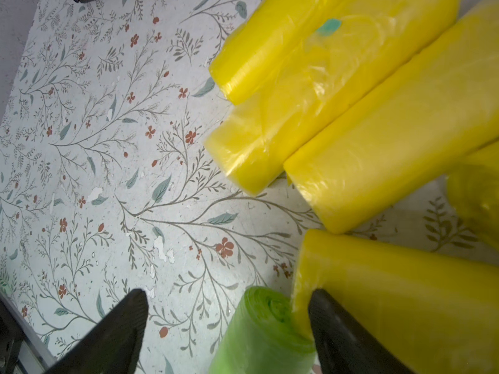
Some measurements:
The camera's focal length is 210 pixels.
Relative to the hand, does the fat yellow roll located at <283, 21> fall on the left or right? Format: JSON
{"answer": "right"}
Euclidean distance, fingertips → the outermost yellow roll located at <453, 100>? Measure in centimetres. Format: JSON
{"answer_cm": 12.4}
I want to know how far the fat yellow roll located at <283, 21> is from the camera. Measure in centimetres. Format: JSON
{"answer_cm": 13.3}
